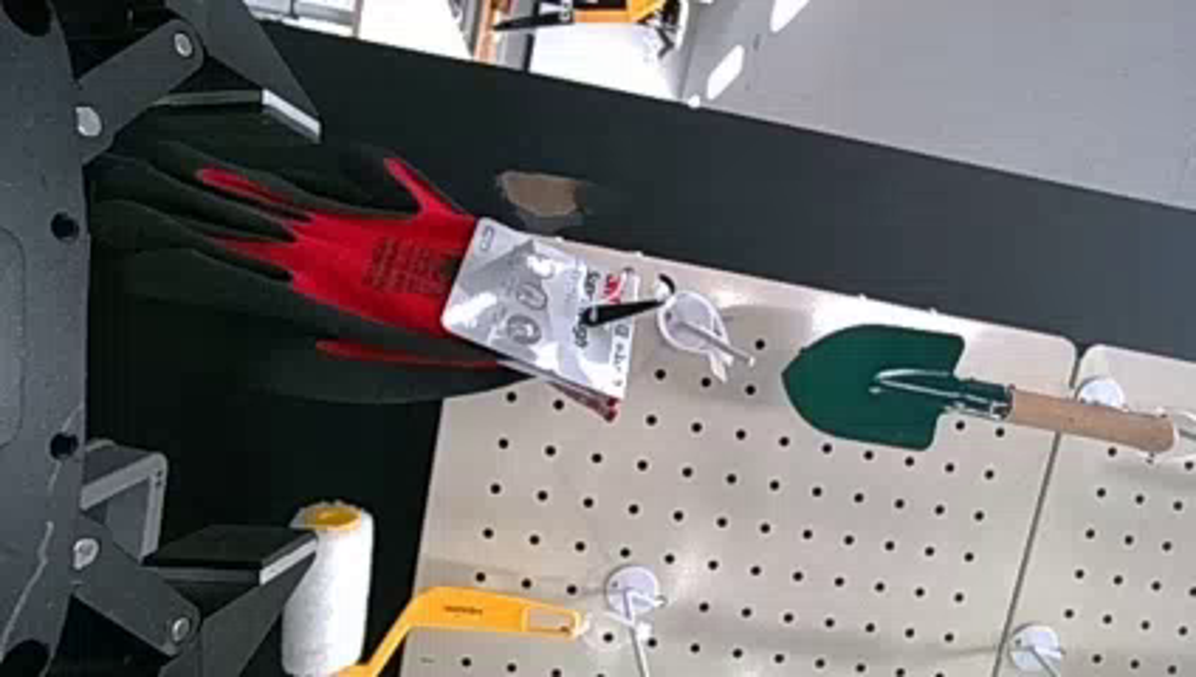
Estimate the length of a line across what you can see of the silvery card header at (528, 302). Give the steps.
Actual size ~ 8.2 cm
Opposite edges: (461, 276), (629, 341)
Apparent size = sqrt((629 - 461)**2 + (341 - 276)**2) = 180 px
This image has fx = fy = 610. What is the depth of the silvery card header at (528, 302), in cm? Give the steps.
Depth = focal length * actual size / apparent size = 610 * 8.2 / 180 = 27.8 cm
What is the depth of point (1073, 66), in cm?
158.8
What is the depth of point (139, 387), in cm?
36.9
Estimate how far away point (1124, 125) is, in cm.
161.3
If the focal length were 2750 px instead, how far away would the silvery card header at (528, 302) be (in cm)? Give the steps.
Depth = focal length * actual size / apparent size = 2750 * 8.2 / 180 = 125.3 cm
